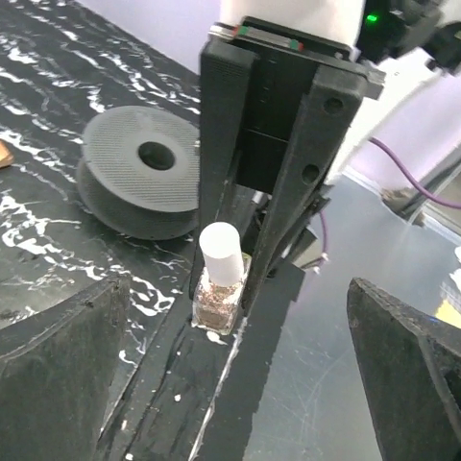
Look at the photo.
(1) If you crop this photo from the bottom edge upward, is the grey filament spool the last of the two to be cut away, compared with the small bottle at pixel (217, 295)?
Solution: yes
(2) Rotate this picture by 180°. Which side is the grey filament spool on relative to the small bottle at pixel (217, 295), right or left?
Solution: right
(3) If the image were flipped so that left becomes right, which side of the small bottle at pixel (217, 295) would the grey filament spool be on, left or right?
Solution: right
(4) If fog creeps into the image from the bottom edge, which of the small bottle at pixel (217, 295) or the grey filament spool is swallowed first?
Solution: the small bottle
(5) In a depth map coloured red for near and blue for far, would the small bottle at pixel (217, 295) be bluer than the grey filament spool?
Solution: no
